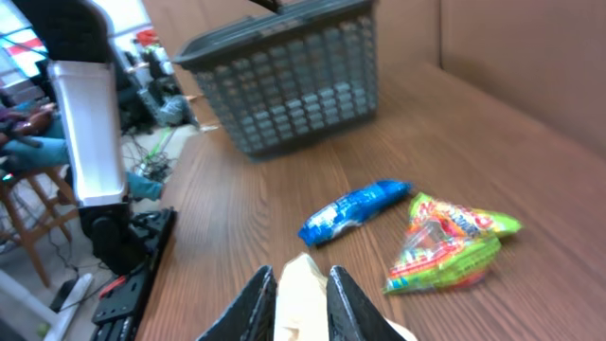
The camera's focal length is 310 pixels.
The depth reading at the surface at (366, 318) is 6 centimeters.
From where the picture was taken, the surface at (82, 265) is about 182 centimeters away.
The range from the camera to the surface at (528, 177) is 47 centimeters.
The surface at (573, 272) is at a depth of 34 centimeters.
